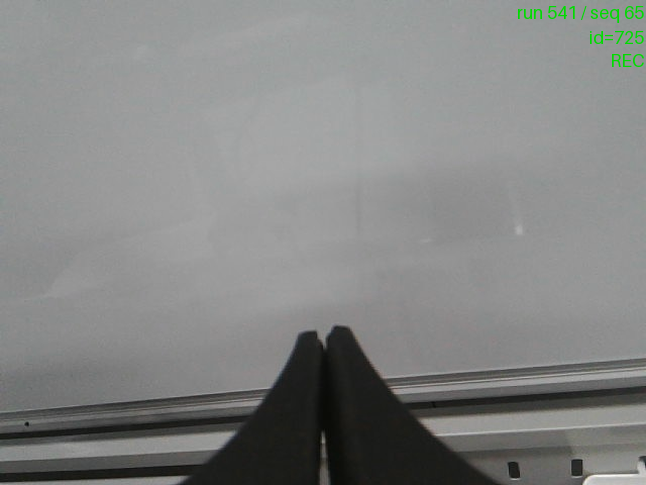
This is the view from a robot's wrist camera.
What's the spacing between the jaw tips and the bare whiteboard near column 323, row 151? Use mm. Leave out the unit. 120
